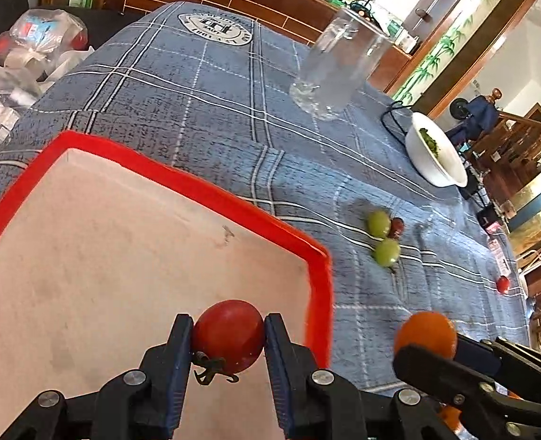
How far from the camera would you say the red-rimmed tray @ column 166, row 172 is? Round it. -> The red-rimmed tray @ column 166, row 172 sits 17 cm from the camera.
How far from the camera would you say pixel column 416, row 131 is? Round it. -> Pixel column 416, row 131 sits 41 cm from the camera.
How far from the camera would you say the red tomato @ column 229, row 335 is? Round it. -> The red tomato @ column 229, row 335 sits 10 cm from the camera.
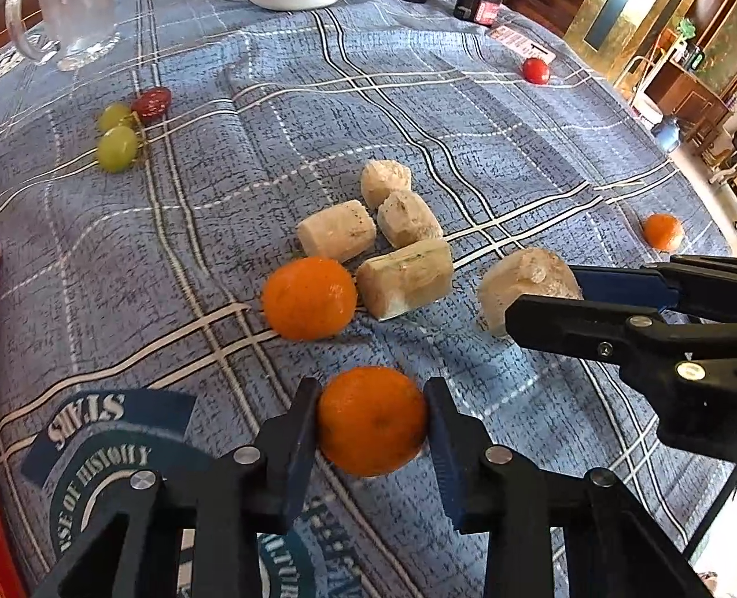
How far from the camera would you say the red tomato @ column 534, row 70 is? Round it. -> The red tomato @ column 534, row 70 sits 29 cm from the camera.
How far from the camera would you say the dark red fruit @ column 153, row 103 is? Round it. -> The dark red fruit @ column 153, row 103 sits 17 cm from the camera.
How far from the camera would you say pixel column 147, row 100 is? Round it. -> Pixel column 147, row 100 sits 17 cm from the camera.
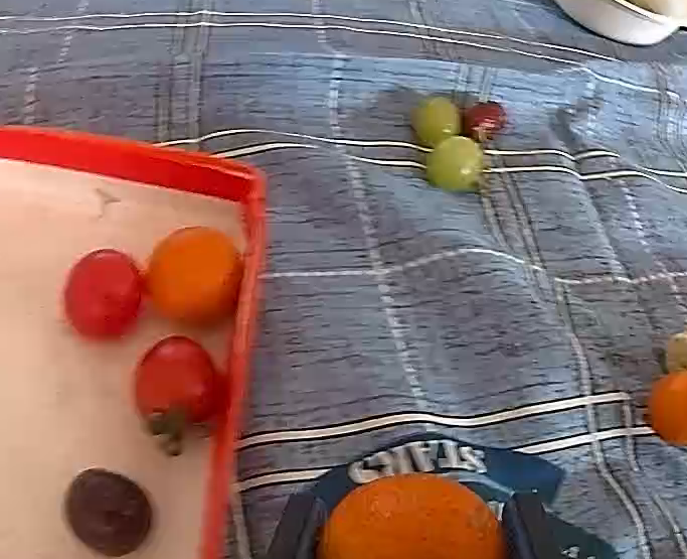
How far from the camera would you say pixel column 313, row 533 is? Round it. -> Pixel column 313, row 533 sits 10 cm from the camera.
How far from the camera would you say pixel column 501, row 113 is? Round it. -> Pixel column 501, row 113 sits 32 cm from the camera.
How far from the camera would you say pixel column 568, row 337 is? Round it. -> Pixel column 568, row 337 sits 23 cm from the camera.
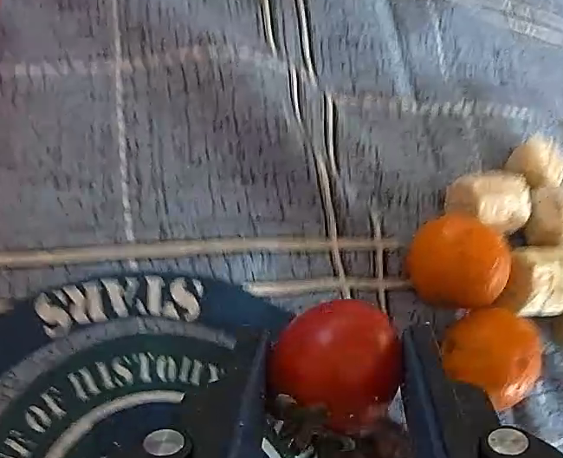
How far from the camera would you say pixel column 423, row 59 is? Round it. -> Pixel column 423, row 59 sits 23 cm from the camera.
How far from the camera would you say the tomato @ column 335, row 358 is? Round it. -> The tomato @ column 335, row 358 sits 11 cm from the camera.
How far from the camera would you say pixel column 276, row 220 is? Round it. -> Pixel column 276, row 220 sits 18 cm from the camera.
